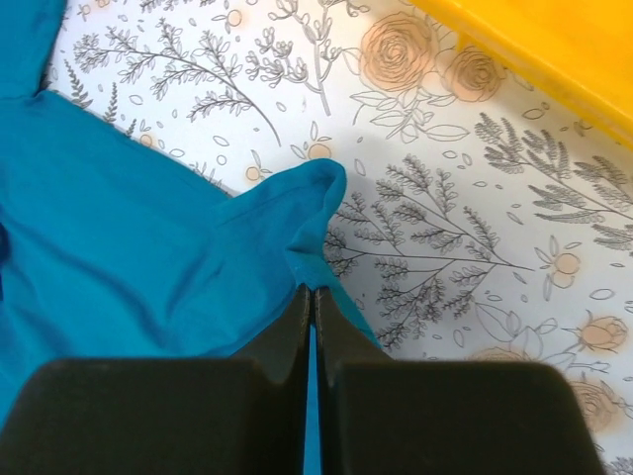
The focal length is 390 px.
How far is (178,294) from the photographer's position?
0.803 feet

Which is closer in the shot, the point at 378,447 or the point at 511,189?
the point at 378,447

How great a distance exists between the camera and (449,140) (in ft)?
0.65

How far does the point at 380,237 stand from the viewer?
0.703 ft

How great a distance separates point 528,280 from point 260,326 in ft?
0.48

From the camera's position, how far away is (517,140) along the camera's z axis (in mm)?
190

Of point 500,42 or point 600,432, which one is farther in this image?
point 600,432

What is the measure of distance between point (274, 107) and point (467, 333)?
165 millimetres

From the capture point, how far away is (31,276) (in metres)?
0.29

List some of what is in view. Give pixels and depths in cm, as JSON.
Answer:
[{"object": "teal t-shirt", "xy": [119, 247], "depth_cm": 25.8}]

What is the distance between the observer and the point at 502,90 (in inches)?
7.43

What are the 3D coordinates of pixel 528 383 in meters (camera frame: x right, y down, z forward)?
(0.018, 0.012, 0.033)

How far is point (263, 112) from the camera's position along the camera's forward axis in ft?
0.74

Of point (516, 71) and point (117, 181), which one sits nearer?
point (516, 71)

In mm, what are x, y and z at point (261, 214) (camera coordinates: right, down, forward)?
(-32, -16, 225)

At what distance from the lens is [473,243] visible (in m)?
0.20

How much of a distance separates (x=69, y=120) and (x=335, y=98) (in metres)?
0.18

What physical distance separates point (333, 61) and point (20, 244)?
0.857 feet
